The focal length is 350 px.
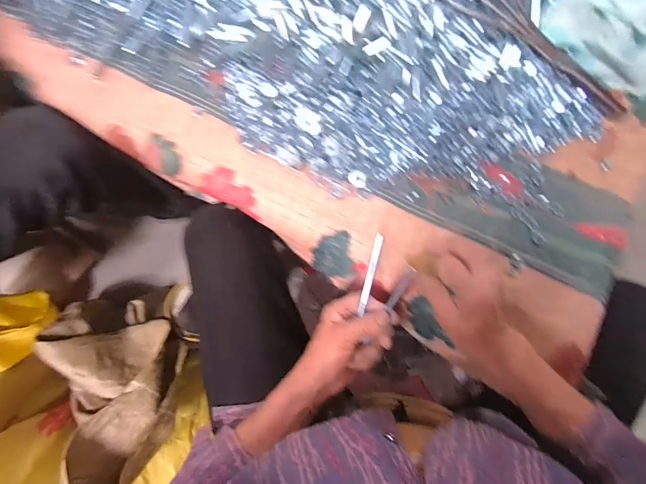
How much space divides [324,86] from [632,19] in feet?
1.233

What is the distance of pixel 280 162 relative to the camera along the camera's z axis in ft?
1.401

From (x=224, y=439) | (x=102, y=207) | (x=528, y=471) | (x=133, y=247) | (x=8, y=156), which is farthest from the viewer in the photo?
(x=133, y=247)

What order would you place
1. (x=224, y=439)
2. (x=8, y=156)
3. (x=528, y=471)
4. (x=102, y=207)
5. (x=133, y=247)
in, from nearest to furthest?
1. (x=528, y=471)
2. (x=224, y=439)
3. (x=8, y=156)
4. (x=102, y=207)
5. (x=133, y=247)

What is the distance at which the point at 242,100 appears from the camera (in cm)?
43.3

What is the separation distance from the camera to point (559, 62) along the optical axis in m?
0.453

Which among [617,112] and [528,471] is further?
[617,112]

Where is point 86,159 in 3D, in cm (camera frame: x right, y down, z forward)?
(-30.7, -10.7, 44.9)

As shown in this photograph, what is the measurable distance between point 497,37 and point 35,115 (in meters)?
0.579

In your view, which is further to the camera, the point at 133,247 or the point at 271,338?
the point at 133,247

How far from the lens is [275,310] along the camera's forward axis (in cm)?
45.6

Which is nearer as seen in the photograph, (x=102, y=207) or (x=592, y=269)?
(x=592, y=269)

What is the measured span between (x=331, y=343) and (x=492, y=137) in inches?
12.98

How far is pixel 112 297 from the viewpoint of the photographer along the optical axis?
79.3cm

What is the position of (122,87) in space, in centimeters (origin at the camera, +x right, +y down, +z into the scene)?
(-25.1, -19.4, 43.4)

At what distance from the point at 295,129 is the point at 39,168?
12.47 inches

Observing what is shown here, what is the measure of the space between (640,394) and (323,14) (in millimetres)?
658

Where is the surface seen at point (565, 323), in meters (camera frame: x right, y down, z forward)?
(0.297, 0.100, 0.424)

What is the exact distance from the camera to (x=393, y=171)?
0.431 metres

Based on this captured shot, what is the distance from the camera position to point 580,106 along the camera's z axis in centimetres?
45.8

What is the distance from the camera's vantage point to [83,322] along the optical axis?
26.83 inches

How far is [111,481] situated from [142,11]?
0.713m

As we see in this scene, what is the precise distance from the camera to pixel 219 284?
0.450m
